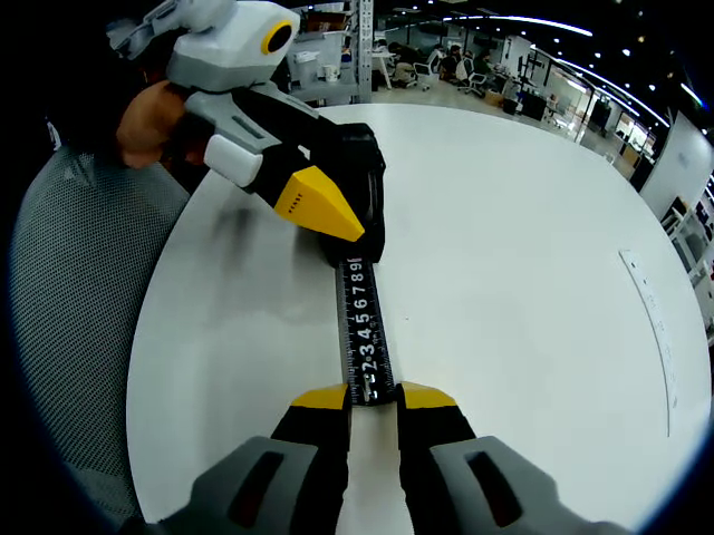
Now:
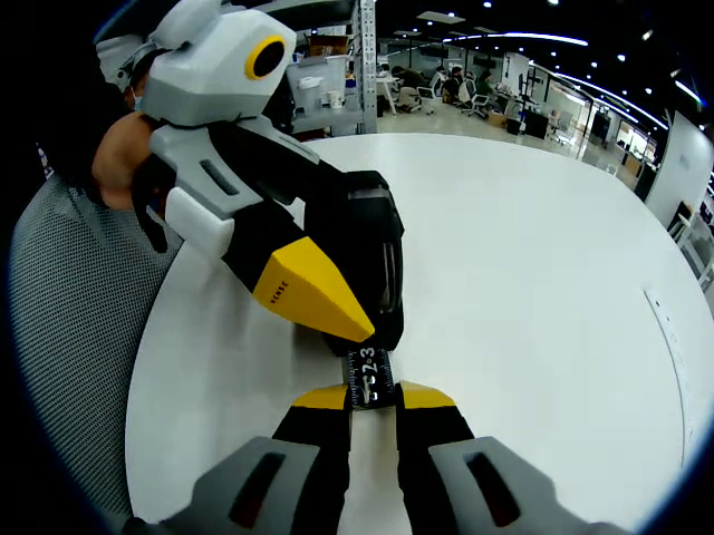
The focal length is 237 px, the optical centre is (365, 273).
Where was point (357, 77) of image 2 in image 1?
[353, 52]
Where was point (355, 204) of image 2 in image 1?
[348, 145]
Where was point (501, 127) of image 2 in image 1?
[497, 106]
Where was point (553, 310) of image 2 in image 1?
[525, 251]
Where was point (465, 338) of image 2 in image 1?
[442, 262]
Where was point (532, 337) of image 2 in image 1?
[504, 269]
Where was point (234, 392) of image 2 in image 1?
[241, 310]
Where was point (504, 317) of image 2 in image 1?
[478, 250]
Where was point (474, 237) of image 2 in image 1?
[453, 189]
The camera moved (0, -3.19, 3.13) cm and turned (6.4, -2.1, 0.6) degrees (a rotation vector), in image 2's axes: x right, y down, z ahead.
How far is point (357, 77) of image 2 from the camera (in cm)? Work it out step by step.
In image 1: (353, 52)
Lens distortion: too large to triangulate
Estimated depth ~ 102.9 cm
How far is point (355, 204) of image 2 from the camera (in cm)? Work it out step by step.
In image 1: (348, 145)
Lens distortion: too large to triangulate
Estimated depth ~ 10.2 cm
